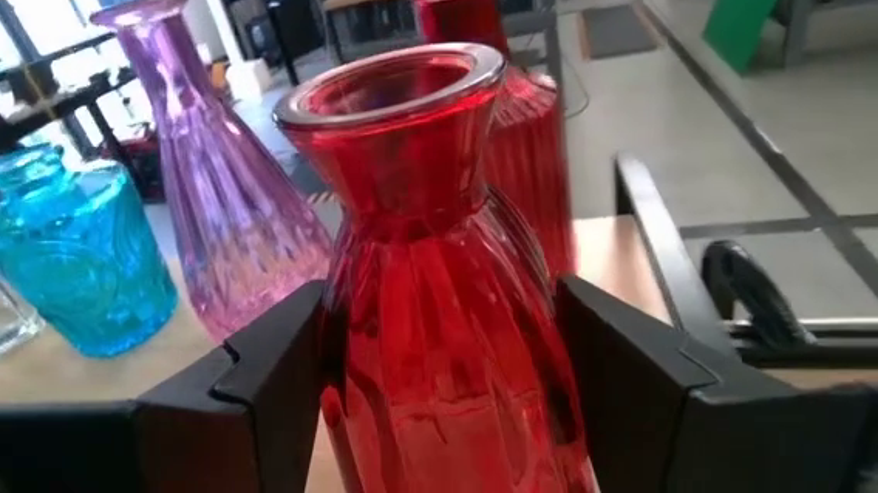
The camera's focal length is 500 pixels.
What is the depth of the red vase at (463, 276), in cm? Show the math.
Physical size ≈ 3.9 cm
Opposite edges: (326, 303), (541, 262)
Size in pixels = sqrt((541 - 326)^2 + (303 - 262)^2) = 219 px
Distance from the camera = focal length * physical size / size in pixels = 500 * 3.9 / 219 = 8.9 cm
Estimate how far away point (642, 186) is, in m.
0.21
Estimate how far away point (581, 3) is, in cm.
453.3
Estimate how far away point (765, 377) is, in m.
0.07
